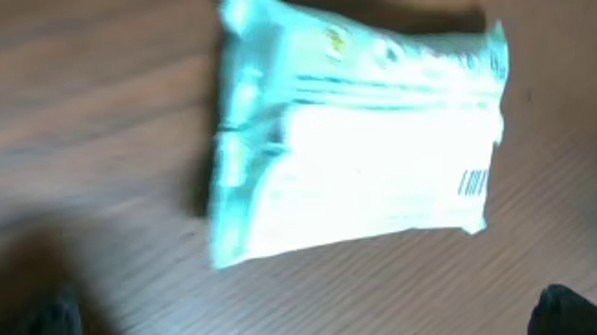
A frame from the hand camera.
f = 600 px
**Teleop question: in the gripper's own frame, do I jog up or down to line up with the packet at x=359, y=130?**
Down.

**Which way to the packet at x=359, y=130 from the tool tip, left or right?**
Right.

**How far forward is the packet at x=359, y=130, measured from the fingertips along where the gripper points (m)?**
0.103 meters.

